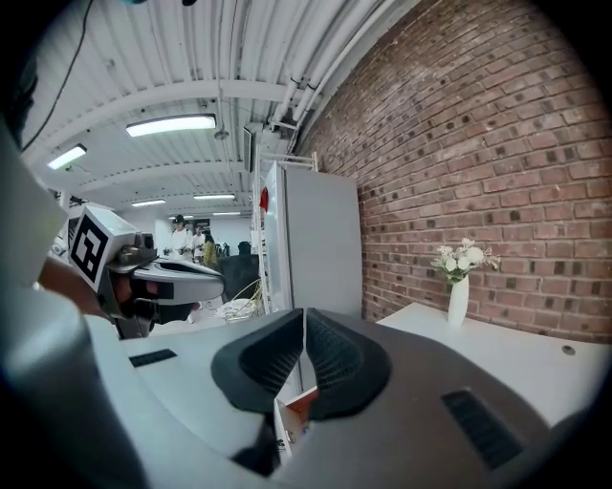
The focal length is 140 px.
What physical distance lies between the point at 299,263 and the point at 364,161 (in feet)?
2.687

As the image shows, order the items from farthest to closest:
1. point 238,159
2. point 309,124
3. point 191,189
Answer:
point 191,189
point 238,159
point 309,124

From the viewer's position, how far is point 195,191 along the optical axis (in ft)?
12.618

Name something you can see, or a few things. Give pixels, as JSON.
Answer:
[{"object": "drawer", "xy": [288, 421]}]

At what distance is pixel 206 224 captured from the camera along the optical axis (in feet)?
14.475

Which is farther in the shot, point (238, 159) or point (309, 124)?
point (238, 159)

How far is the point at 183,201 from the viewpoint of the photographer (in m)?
3.908

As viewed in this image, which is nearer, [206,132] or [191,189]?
[206,132]

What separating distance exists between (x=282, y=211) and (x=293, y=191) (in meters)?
0.127

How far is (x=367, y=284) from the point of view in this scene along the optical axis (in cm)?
96.0

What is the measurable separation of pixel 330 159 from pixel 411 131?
0.835 metres

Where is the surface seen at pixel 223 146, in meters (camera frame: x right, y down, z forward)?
(-1.541, -1.781, 2.218)

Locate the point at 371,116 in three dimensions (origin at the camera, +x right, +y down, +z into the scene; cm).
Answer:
(45.2, -85.2, 75.7)

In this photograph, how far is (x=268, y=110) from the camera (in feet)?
5.184

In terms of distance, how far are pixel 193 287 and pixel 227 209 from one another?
499.1cm

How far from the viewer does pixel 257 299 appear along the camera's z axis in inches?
53.38

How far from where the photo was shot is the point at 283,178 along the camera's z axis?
715mm

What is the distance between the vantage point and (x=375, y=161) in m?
0.812
